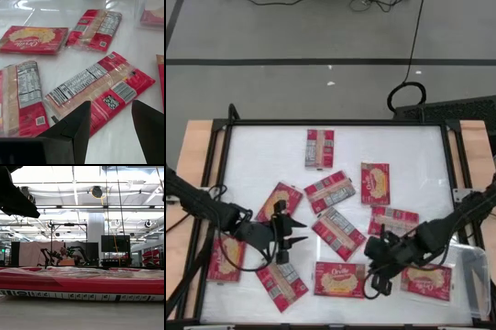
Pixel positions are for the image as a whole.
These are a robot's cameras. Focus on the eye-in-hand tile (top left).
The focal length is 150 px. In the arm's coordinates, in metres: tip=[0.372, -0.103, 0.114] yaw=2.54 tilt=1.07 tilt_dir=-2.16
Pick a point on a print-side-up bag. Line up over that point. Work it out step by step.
Print-side-up bag: at (97, 89)
Spot straight below the gripper: (107, 154)
Gap right in the picture ~ -0.014 m
Gap up in the picture ~ 0.097 m
Picture right, in the arm's axes = (cos(yaw), sin(yaw)) = (cos(2.54), sin(2.54)) = (-0.824, 0.566)
Picture up, in the arm's axes = (-sin(yaw), cos(yaw)) = (-0.566, -0.824)
Move = gap right * picture right + gap up * picture up = -0.014 * (-0.824, 0.566) + 0.097 * (-0.566, -0.824) = (-0.043, -0.088) m
Goal = tip + move = (0.372, -0.103) + (-0.043, -0.088) = (0.329, -0.191) m
Distance to move = sqrt((-0.043)**2 + (-0.088)**2) = 0.098 m
Lined up to begin with (within 0.02 m)? 0.098 >= 0.02, so no
